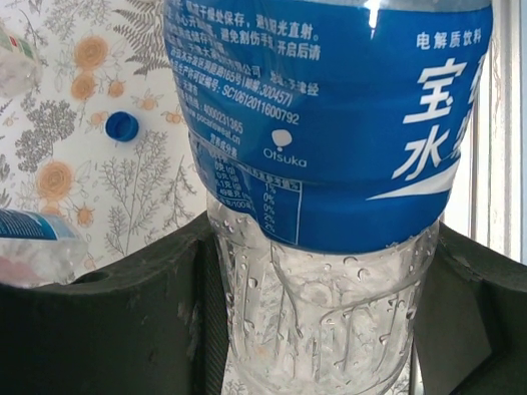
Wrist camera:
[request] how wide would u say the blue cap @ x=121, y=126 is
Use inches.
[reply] 1.3 inches
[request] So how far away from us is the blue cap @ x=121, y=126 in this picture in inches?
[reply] 16.2 inches
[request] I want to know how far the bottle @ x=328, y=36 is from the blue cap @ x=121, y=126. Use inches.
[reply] 16.2 inches
